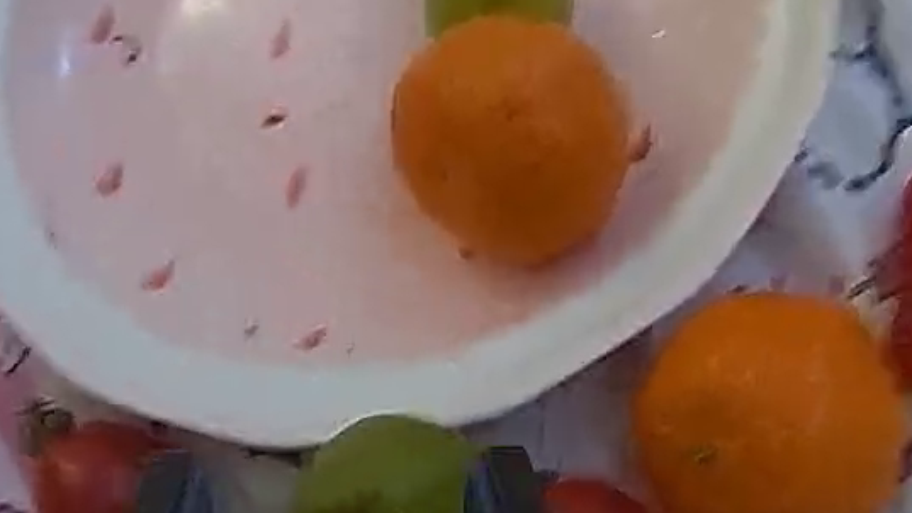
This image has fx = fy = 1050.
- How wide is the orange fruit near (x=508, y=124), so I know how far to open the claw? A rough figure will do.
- 44 mm
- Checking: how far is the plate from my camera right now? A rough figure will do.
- 248 mm
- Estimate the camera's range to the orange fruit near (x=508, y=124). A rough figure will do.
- 172 mm
